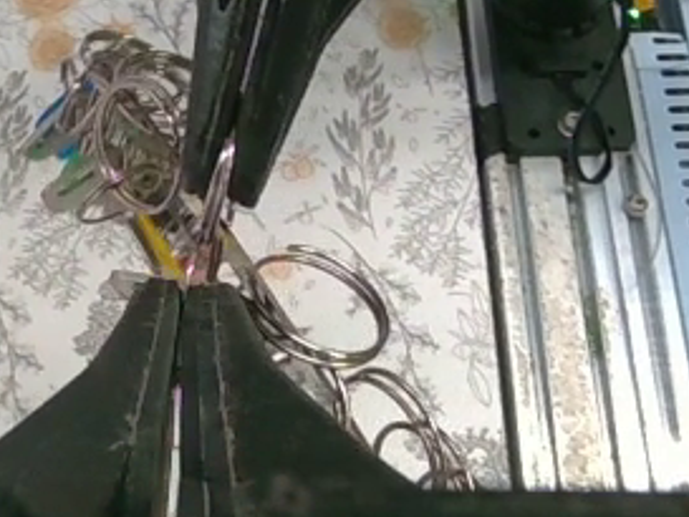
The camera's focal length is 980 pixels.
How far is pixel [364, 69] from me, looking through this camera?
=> 55.8 centimetres
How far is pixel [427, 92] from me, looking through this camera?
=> 55.6 centimetres
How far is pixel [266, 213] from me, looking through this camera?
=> 52.7 centimetres
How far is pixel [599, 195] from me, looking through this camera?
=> 54.6 centimetres
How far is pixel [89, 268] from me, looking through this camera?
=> 50.9 centimetres
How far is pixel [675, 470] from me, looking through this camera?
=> 50.6 centimetres
